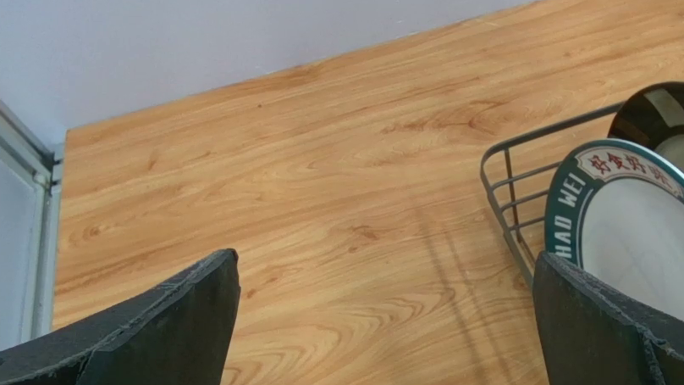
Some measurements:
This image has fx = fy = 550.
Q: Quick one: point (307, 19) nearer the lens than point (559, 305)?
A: no
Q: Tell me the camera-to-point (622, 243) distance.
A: 31.9 cm
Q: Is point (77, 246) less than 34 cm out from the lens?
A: no
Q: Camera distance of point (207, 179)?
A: 56.8 cm
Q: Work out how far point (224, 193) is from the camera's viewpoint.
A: 55.3 cm
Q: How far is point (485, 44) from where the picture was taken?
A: 61.2 cm
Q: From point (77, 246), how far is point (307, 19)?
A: 32.6 cm
